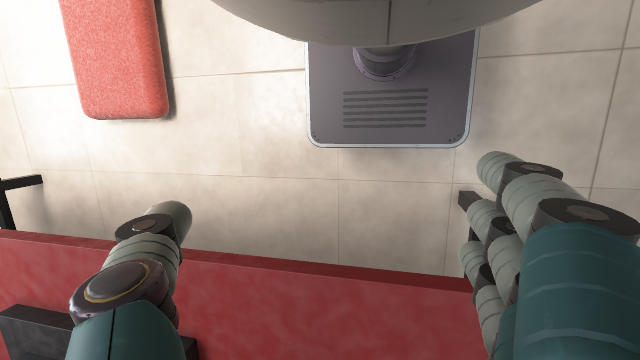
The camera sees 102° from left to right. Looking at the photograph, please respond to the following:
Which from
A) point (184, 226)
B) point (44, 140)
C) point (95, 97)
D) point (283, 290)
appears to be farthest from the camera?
point (44, 140)

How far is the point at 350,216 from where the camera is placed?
1282 mm

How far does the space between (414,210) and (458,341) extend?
2.562 ft

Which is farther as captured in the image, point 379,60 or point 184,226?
point 379,60

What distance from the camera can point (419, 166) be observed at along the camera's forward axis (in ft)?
3.792

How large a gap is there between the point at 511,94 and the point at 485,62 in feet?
0.523

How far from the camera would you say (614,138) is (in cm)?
97.6

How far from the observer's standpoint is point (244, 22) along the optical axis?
3.890 feet

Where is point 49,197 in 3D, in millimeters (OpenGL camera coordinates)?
(-1772, -115, -1727)

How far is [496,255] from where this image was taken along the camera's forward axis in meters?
0.145

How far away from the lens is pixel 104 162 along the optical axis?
155.4 cm

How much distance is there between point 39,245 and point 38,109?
1468 mm

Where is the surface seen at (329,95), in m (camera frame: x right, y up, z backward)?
(0.033, 0.289, -0.903)

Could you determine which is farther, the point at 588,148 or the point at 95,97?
the point at 95,97

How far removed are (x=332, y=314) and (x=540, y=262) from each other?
489mm

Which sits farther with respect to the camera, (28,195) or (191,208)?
(28,195)

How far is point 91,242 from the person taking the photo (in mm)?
649

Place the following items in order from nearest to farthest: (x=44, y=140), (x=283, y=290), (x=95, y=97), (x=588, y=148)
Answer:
(x=283, y=290)
(x=588, y=148)
(x=95, y=97)
(x=44, y=140)

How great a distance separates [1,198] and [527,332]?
7.869 ft

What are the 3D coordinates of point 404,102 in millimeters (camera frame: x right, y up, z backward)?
(274, 251, -854)

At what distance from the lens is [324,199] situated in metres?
1.292

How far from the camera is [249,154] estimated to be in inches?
52.32

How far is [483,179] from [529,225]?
0.225 feet
